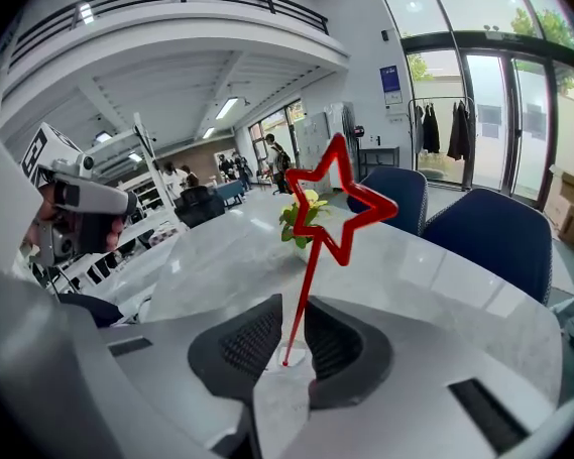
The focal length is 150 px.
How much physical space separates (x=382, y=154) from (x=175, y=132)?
672.8cm

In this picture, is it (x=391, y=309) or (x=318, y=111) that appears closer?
(x=391, y=309)

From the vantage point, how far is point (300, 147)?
4059 millimetres

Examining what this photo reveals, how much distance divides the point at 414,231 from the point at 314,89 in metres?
4.671

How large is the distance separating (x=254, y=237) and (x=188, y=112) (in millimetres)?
5194

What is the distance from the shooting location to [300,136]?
3845 millimetres

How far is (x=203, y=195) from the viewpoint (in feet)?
5.462

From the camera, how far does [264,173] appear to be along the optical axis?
6.193m

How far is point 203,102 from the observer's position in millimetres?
3017

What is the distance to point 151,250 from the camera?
1856mm

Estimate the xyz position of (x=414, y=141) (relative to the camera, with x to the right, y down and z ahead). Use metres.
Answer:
(2.514, -1.720, 2.206)

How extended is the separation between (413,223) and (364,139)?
352.8cm

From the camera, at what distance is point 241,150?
626.4cm

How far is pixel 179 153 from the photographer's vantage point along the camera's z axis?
5.454 metres

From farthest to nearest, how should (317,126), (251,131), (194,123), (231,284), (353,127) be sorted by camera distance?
(251,131) > (194,123) > (317,126) > (353,127) > (231,284)

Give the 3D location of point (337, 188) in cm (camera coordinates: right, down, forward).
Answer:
(130.3, -106.4, 373.3)

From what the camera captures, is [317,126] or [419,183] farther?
[317,126]
